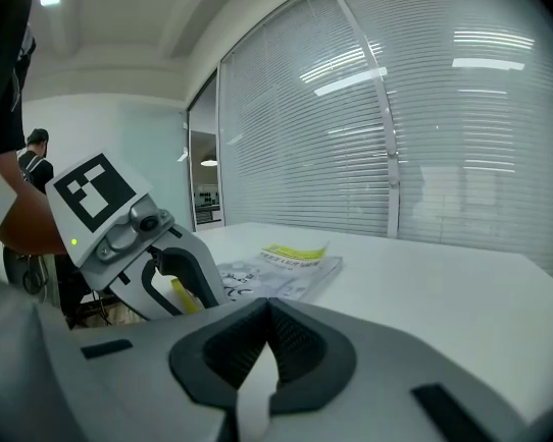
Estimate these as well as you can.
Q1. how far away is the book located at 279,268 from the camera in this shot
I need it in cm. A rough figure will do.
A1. 27 centimetres.

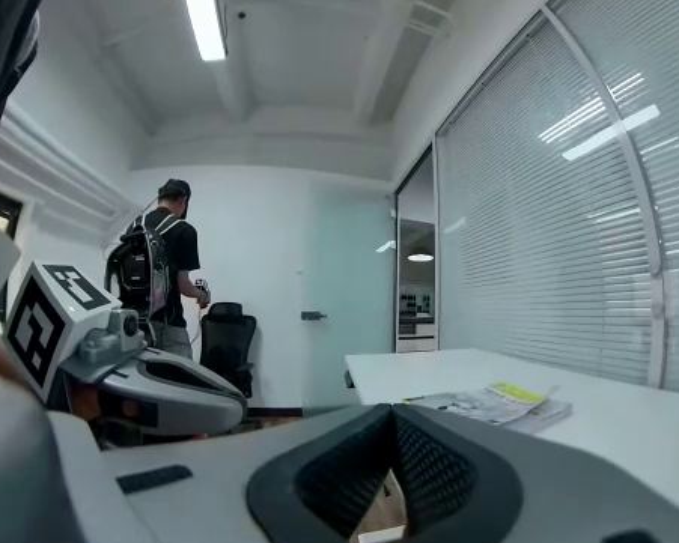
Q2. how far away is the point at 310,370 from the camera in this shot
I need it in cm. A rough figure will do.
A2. 203 centimetres.

